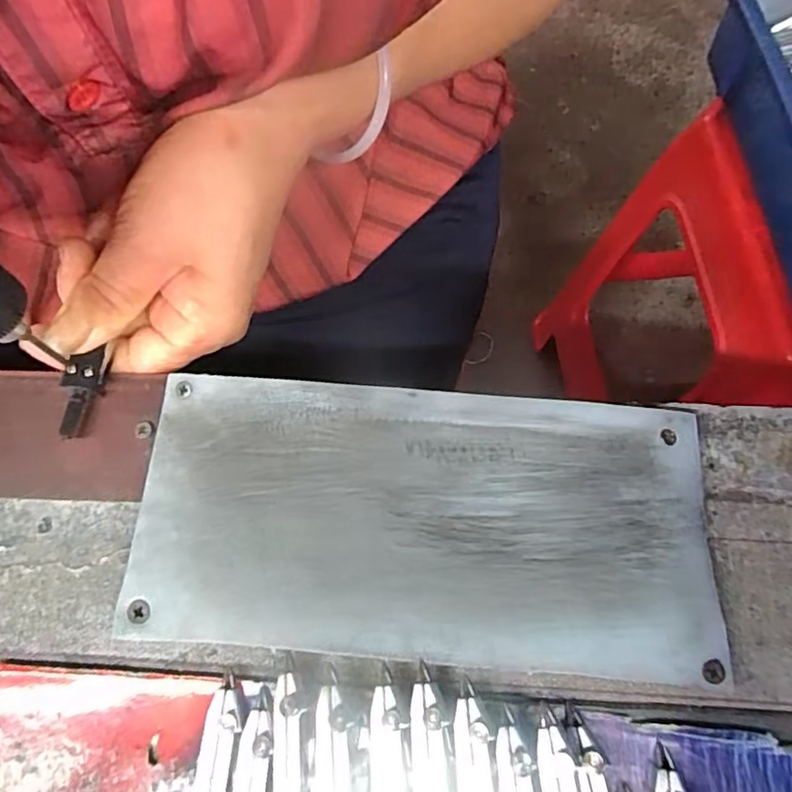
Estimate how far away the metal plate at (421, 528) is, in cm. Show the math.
Edge pixels: (139, 509), (711, 558)
Actual span ≈ 20.2 cm
Span in pixels = √((711 - 139)² + (558 - 509)²) = 574 px
Focal length ≈ 610 px
Depth = focal length × actual span / span in pixels = 610 × 20.2 / 574 = 21.5 cm
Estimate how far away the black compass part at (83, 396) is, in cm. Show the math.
Edge pixels: (90, 351), (68, 439)
Actual span ≈ 3.5 cm
Span in pixels = √((90 - 68)² + (439 - 351)²) = 91 px
Depth = focal length × actual span / span in pixels = 610 × 3.5 / 91 = 23.5 cm
